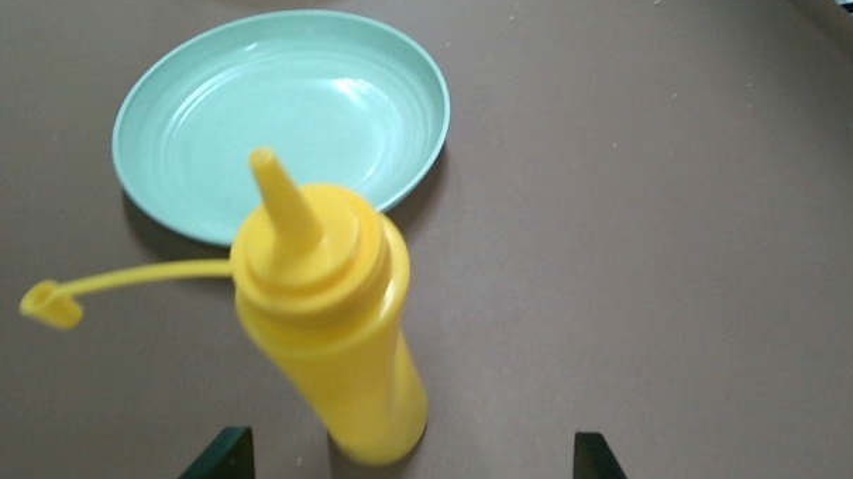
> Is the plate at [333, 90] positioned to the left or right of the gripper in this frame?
left
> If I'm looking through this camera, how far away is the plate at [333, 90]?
approx. 14.4 in
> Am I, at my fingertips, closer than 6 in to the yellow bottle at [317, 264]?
yes
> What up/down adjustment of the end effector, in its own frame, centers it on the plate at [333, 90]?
5.5 in up
